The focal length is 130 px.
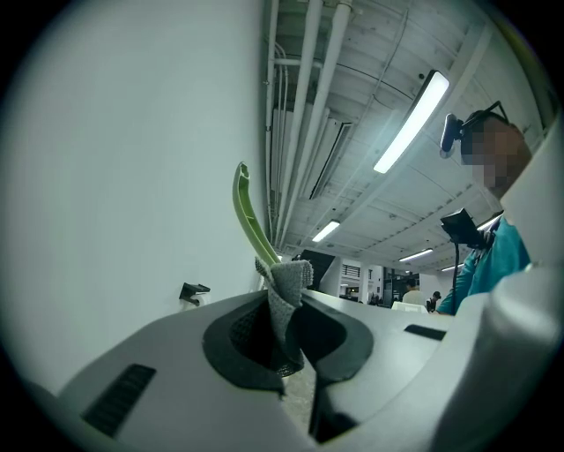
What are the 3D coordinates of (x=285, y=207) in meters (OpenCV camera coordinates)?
(0.094, -0.334, 2.451)

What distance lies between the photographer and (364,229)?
298.5 centimetres

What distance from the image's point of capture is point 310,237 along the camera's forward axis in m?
3.96

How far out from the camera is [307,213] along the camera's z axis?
302.4cm

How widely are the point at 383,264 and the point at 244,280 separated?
187.52 inches

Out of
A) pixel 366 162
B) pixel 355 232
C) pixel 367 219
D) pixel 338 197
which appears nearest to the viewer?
pixel 366 162

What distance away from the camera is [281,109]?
3.352 feet

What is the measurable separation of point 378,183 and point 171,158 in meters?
2.21

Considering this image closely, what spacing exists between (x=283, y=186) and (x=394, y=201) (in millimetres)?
2032

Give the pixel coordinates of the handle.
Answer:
[248,216]

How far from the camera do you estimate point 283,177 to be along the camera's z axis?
1807 millimetres

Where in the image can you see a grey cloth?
(284,305)

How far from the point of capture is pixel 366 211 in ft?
7.92

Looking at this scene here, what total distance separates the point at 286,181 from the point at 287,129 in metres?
0.69

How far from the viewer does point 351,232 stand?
3245 mm

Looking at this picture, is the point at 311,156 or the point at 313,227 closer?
the point at 311,156

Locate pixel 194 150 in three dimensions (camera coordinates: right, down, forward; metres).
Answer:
(-0.384, -0.335, 0.485)

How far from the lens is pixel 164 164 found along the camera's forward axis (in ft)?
1.18

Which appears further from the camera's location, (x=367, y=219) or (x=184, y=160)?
(x=367, y=219)
